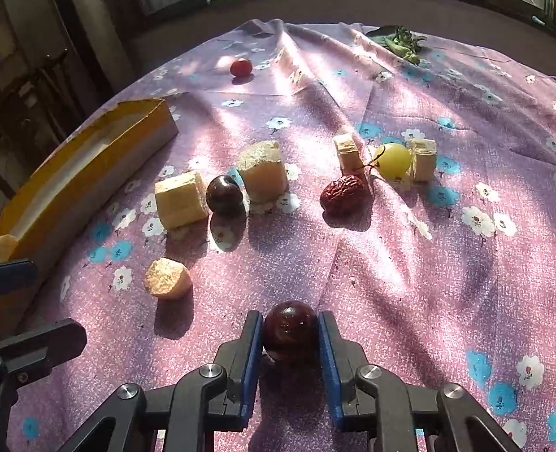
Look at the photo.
What distance is the spot at pixel (x=174, y=256) from the camera at? Reply in plain English.
=> The depth of the spot at pixel (x=174, y=256) is 17.4 cm.
What distance is the spot at pixel (x=198, y=31) from the camera at? Reply in plain English.
=> The depth of the spot at pixel (x=198, y=31) is 129.7 cm.
What distance is the spot at pixel (x=269, y=132) from the camera at? Reply in plain English.
=> The depth of the spot at pixel (x=269, y=132) is 23.9 cm.
What distance is the spot at pixel (x=436, y=351) from the camera at? Reply in plain English.
=> The depth of the spot at pixel (x=436, y=351) is 9.4 cm.
